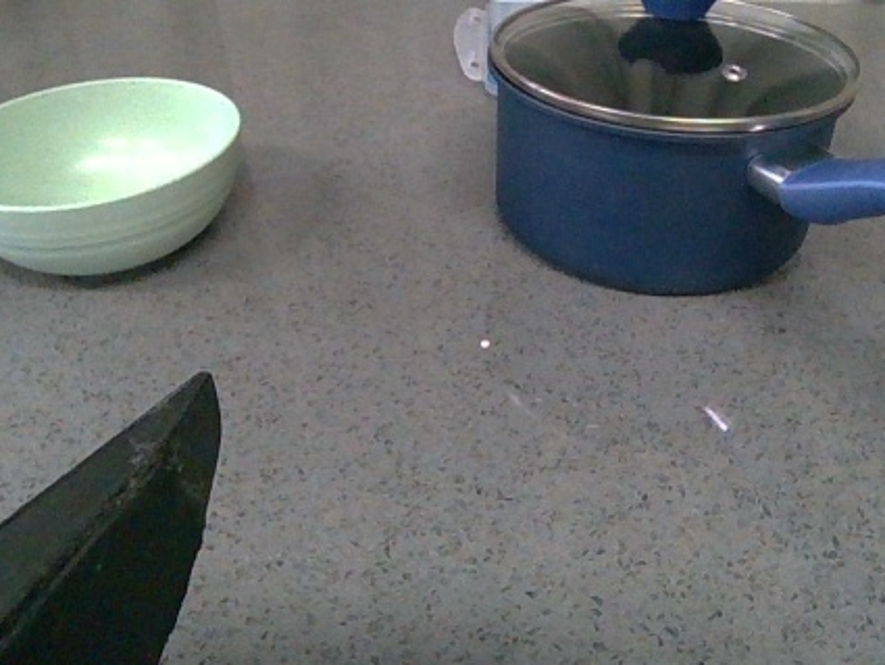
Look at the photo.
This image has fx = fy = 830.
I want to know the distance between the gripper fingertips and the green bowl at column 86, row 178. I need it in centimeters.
40.0 cm.
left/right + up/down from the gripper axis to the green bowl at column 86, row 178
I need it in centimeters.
Left by 21.6 cm and down by 13.4 cm.
